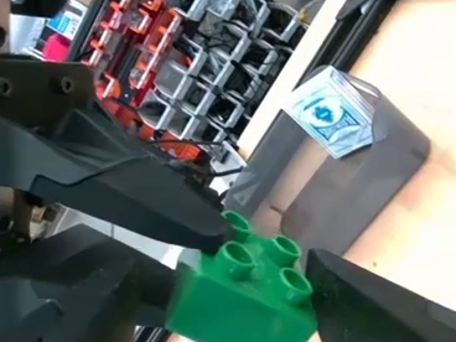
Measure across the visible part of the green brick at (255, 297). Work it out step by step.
Real span ≈ 3.5 cm
Endpoints: (186, 262), (316, 328)
Span in pixels = √((316 - 186)² + (328 - 262)²) = 146 px
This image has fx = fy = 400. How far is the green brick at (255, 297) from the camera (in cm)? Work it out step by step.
Depth = focal length · real span / span in pixels = 400 · 3.5 / 146 = 9.6 cm
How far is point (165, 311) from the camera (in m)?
0.11
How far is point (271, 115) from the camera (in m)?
0.65
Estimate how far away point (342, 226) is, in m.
0.38
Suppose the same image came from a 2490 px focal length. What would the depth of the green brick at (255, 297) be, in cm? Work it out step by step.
Depth = focal length · real span / span in pixels = 2490 · 3.5 / 146 = 59.7 cm
